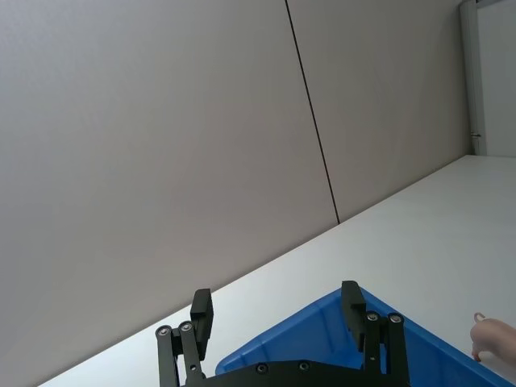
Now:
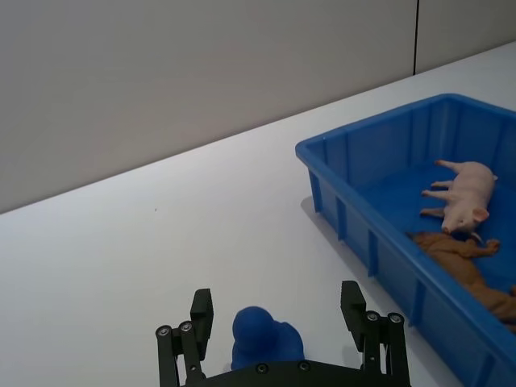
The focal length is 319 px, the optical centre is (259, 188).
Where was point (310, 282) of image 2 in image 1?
out of view
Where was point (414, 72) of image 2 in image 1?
[338, 221]
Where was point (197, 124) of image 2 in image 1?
[139, 309]
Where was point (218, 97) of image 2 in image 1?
[157, 280]
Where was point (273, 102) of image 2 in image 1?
[213, 273]
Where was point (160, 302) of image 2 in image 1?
out of view
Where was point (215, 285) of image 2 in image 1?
out of view
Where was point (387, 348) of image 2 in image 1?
on the gripper
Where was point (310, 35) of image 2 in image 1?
[238, 211]
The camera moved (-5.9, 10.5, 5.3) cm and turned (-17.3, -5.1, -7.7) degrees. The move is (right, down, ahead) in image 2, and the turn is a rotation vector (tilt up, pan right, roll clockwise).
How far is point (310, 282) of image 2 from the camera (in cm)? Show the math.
In image 1: out of view, so can't triangulate
Depth by eye ≈ 25.6 cm
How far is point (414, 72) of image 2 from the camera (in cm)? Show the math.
In image 1: (338, 221)
Lens distortion: small
With the camera's turn undone = (338, 221) rotated by (17.3, 5.1, 7.7) degrees = (371, 136)
Disparity in y = 136 - 72 = 64 px
Pixels from centre = 136 - 188 = -52 px
Depth = (focal length · move down - pixels from centre · move ahead) / disparity = (319 · 10.5 - (-52) · 5.3) / 64 = (3349.5 - (-275.6)) / 64 = 3625.1 / 64 = 56.6 cm
